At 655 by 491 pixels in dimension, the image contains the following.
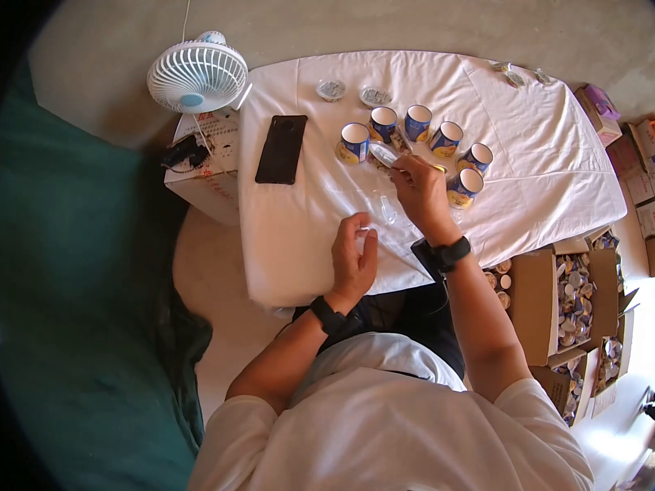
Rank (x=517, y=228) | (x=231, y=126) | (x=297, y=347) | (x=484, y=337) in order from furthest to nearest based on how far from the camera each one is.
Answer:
(x=231, y=126) → (x=517, y=228) → (x=297, y=347) → (x=484, y=337)

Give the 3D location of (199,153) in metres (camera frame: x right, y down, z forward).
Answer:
(-0.326, -0.227, 0.542)

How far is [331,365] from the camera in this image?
1.291 ft

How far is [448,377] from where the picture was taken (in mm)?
365

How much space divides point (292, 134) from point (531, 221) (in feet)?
1.730

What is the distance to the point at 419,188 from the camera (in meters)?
0.297

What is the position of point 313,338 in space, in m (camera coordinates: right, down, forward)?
(-0.021, 0.129, 0.335)

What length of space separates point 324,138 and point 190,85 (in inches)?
11.29

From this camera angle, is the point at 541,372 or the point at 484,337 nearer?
the point at 484,337

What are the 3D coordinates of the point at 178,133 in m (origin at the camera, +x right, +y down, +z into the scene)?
(-0.441, -0.317, 0.582)

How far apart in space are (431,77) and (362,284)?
1.797 feet

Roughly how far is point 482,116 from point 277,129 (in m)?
0.485

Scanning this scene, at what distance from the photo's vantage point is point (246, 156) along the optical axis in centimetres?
46.6

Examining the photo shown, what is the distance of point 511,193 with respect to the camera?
42.3 centimetres

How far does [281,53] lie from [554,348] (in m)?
1.358

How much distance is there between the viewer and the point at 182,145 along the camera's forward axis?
0.542 meters

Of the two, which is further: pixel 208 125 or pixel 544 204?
pixel 208 125

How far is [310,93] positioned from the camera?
495 millimetres

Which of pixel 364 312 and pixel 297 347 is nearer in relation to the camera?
pixel 297 347

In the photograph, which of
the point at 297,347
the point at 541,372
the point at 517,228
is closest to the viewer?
the point at 297,347

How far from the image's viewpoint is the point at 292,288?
0.405 meters

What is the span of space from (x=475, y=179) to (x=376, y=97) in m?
0.275

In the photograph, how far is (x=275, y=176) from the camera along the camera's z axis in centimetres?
44.6
